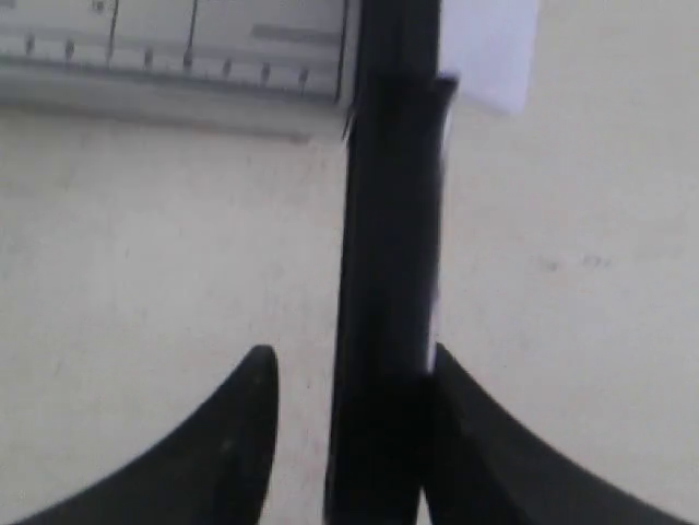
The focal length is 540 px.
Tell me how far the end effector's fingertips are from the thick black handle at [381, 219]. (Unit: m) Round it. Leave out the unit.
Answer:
0.05
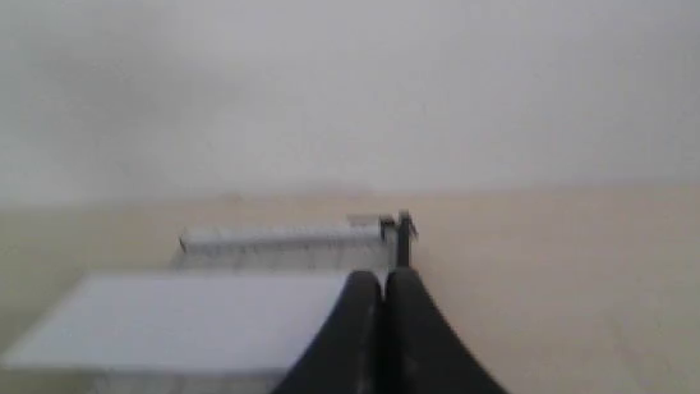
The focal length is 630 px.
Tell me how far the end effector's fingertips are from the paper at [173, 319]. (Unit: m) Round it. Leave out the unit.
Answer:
0.35
